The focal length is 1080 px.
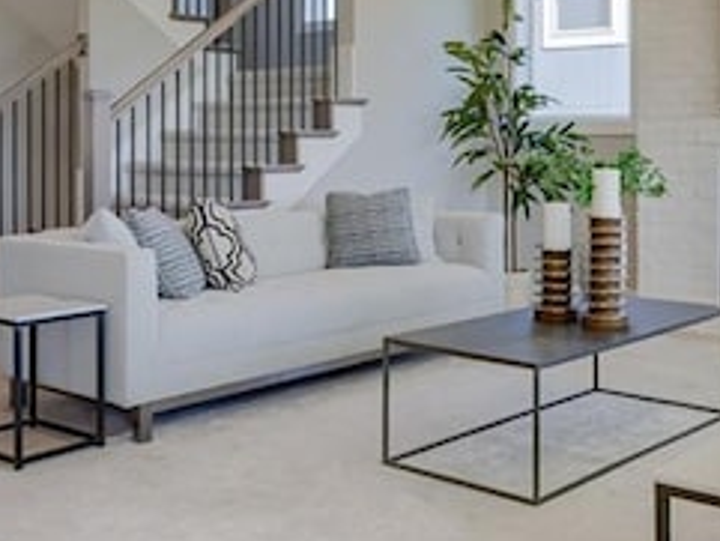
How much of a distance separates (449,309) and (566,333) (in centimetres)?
147

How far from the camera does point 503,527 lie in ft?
10.5

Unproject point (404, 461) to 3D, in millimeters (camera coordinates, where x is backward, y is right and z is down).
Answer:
(-3802, 167, 642)

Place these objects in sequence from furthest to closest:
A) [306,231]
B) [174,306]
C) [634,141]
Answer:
[634,141], [306,231], [174,306]

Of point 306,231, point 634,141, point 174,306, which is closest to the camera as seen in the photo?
point 174,306

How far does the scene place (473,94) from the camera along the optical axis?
6640 mm

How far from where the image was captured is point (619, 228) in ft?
13.0

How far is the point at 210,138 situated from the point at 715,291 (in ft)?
10.9

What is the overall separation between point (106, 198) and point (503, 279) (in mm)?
2064

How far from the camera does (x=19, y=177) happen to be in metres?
7.43

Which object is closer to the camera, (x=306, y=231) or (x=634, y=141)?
(x=306, y=231)

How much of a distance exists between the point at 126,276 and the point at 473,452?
1.41m

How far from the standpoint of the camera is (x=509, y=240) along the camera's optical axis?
22.8 feet

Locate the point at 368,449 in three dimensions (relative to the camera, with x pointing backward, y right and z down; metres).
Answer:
(-3.96, 0.05, 0.62)

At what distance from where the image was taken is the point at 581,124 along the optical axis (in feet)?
22.3

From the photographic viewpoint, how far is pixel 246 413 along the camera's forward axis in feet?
14.8

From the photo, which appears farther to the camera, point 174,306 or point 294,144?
point 294,144

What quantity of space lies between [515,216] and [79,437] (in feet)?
11.5

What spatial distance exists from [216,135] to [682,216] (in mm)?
2887

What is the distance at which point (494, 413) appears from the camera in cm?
439

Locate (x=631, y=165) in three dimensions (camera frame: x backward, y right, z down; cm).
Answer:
(-472, 122, -47)

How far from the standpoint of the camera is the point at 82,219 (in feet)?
19.2

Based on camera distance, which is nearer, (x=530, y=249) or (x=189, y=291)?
(x=189, y=291)
